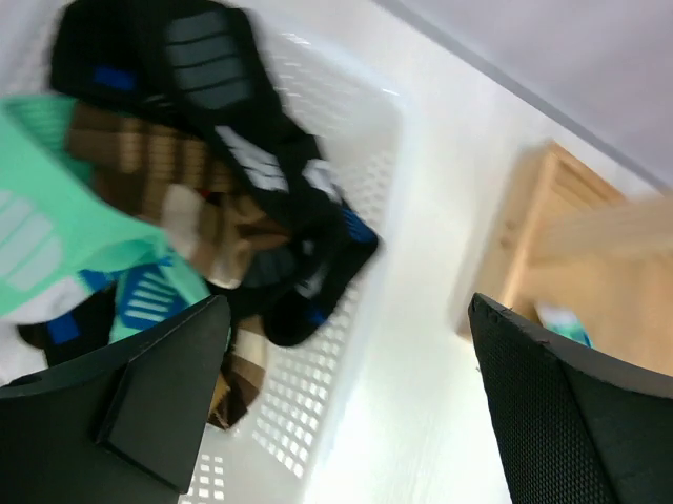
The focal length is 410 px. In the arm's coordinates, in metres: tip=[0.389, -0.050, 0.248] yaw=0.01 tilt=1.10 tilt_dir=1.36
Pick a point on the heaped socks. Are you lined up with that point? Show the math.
Heaped socks: pixel (200, 200)
Where the gripper would land if it went straight down: (259, 318)
Offset right in the picture: about -0.045 m
Offset up in the picture: about 0.085 m
Picture right, in the arm's axes = (cos(yaw), sin(yaw)) = (cos(0.01), sin(0.01)) = (1.000, 0.010)
Picture up, in the arm's axes = (-sin(yaw), cos(yaw)) = (-0.010, 1.000)
Move = offset right * picture right + offset up * picture up = -0.045 * (1.000, 0.010) + 0.085 * (-0.010, 1.000) = (-0.046, 0.085) m
Goal = tip + move = (0.389, -0.050) + (-0.046, 0.085) = (0.343, 0.035) m
Length of the move = sqrt((-0.046)^2 + 0.085^2) = 0.097 m
Lined up (within 0.02 m)? 0.097 >= 0.02, so no
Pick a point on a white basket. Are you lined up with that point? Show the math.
White basket: pixel (315, 420)
Where the gripper would land if it went straight down: (259, 318)
Offset right in the picture: about 0.048 m
Offset up in the picture: about -0.076 m
Picture right, in the arm's axes = (cos(yaw), sin(yaw)) = (cos(0.01), sin(0.01)) = (1.000, 0.010)
Picture up, in the arm's axes = (-sin(yaw), cos(yaw)) = (-0.010, 1.000)
Move = offset right * picture right + offset up * picture up = 0.048 * (1.000, 0.010) + (-0.076) * (-0.010, 1.000) = (0.049, -0.076) m
Goal = tip + move = (0.389, -0.050) + (0.049, -0.076) = (0.438, -0.126) m
Length of the move = sqrt(0.049^2 + (-0.076)^2) = 0.090 m
Lined up (within 0.02 m)? 0.090 >= 0.02, so no
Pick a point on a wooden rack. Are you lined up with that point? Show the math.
Wooden rack: pixel (547, 221)
Where the gripper would land if it went straight down: (259, 318)
Offset right in the picture: about 0.291 m
Offset up in the picture: about 0.101 m
Picture right, in the arm's axes = (cos(yaw), sin(yaw)) = (cos(0.01), sin(0.01)) = (1.000, 0.010)
Picture up, in the arm's axes = (-sin(yaw), cos(yaw)) = (-0.010, 1.000)
Move = offset right * picture right + offset up * picture up = 0.291 * (1.000, 0.010) + 0.101 * (-0.010, 1.000) = (0.290, 0.104) m
Goal = tip + move = (0.389, -0.050) + (0.290, 0.104) = (0.679, 0.054) m
Length of the move = sqrt(0.290^2 + 0.104^2) = 0.308 m
Lined up (within 0.02 m)? 0.308 >= 0.02, so no
